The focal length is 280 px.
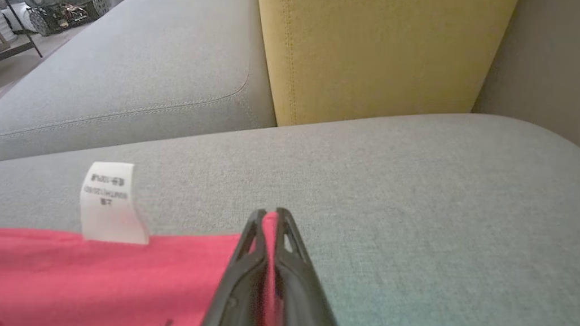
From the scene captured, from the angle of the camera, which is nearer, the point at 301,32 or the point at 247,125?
the point at 301,32

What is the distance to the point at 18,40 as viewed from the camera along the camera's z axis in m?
2.38

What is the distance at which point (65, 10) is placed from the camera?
2.46m

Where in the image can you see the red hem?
(46, 297)

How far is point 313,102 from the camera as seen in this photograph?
0.41 metres

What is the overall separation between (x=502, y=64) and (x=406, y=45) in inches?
6.02

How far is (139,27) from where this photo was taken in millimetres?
669

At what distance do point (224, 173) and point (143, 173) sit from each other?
7.9 centimetres

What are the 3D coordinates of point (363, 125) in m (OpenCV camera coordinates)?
(0.079, -0.039, 0.313)

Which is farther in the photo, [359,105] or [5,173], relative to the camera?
[359,105]

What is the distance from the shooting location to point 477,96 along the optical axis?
44.2 centimetres

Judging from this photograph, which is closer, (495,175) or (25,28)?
(495,175)

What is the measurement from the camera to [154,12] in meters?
0.77

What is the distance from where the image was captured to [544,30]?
0.35 meters

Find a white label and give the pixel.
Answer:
(109, 202)

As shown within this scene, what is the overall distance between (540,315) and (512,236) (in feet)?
0.17

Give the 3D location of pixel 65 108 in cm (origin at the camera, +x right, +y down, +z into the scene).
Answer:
(-37.6, -9.4, 44.6)

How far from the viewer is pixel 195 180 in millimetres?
235

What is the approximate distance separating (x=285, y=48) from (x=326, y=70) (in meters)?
0.06
